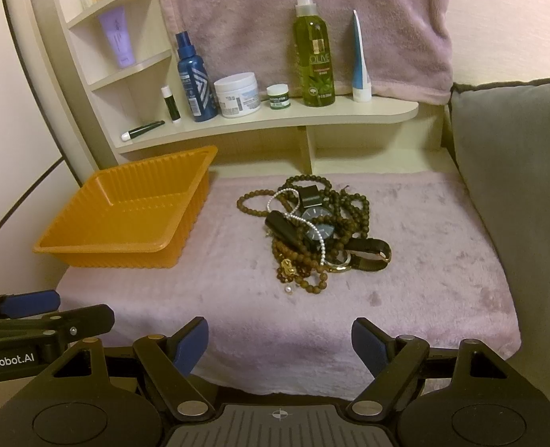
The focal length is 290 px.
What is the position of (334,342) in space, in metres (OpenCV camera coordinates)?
(0.054, 0.106, 0.250)

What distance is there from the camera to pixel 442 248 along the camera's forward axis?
0.984 ft

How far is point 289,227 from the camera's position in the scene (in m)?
0.328

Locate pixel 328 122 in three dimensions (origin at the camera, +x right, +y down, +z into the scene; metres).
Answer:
(0.071, -0.137, 0.383)

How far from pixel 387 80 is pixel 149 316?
1.489ft

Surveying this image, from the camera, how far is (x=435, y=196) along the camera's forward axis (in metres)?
0.363

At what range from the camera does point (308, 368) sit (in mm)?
258

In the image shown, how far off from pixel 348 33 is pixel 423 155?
235 millimetres

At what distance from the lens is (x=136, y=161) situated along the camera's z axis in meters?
0.514

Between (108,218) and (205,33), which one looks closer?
(205,33)

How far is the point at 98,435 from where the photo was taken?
3.9 cm

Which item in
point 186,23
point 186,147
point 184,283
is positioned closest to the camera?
point 184,283

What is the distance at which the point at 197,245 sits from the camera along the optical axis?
0.375 metres

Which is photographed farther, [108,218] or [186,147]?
[186,147]

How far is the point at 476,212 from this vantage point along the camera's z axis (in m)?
0.329

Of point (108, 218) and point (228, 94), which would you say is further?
point (108, 218)

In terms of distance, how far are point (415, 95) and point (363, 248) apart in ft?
0.883

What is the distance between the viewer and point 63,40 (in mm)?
409

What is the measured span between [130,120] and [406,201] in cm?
49.9

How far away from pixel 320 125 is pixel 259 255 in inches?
10.43

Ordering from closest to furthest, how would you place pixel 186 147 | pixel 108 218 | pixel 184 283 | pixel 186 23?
pixel 184 283 → pixel 186 23 → pixel 108 218 → pixel 186 147

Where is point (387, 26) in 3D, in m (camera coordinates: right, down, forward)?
(0.157, -0.284, 0.335)

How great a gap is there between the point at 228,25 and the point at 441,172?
39.3 cm
